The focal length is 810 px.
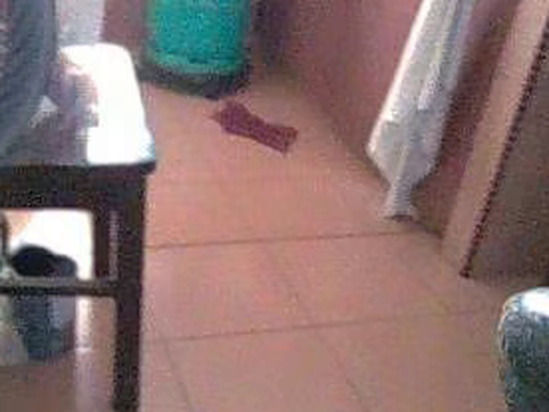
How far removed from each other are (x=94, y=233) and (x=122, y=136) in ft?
1.310

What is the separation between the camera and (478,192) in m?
1.521

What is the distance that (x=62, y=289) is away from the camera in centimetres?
98.6

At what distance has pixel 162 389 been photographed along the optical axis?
1162 millimetres

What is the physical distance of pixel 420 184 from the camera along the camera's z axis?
1.681 metres

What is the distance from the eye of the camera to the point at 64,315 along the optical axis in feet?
3.777

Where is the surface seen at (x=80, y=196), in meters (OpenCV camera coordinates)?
(-0.221, -0.011, 0.911)

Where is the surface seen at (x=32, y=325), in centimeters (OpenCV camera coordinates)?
(-34.3, 17.0, 111.9)

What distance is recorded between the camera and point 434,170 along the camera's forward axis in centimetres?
164.1

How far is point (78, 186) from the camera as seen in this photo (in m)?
0.904

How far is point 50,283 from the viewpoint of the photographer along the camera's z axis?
0.982 m

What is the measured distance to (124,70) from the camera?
1.128 meters

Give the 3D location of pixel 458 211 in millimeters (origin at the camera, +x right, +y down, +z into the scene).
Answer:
(343, 14, 1573)
